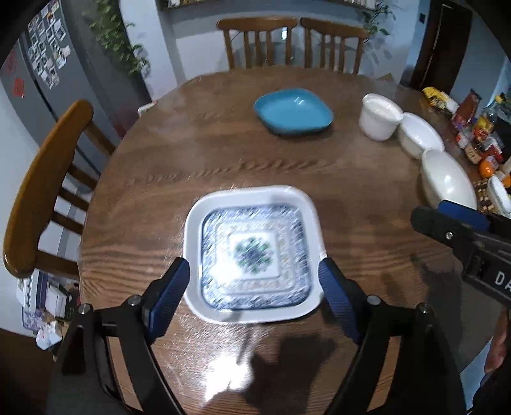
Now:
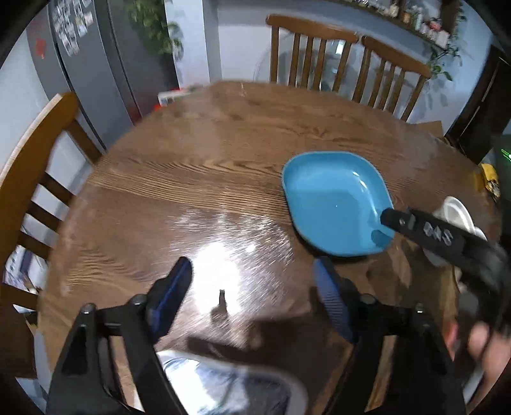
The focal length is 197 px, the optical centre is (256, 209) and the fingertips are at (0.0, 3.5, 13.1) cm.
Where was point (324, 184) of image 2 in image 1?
[283, 108]
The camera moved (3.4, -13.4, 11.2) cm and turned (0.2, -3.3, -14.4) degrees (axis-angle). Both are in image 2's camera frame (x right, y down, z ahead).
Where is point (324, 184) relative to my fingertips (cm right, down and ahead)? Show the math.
Match in image 1: (283, 108)
Lens distortion: too large to triangulate
Estimated depth ~ 22.3 cm
Right of the camera ~ 8.1 cm
Down from the camera ~ -3.0 cm
Offset = (right, down, depth) - fingertips = (8.1, -3.0, 22.3) - (0.0, 3.5, 13.1) = (8.1, -6.5, 9.2) cm
Would closing now pinch that exact spot? no
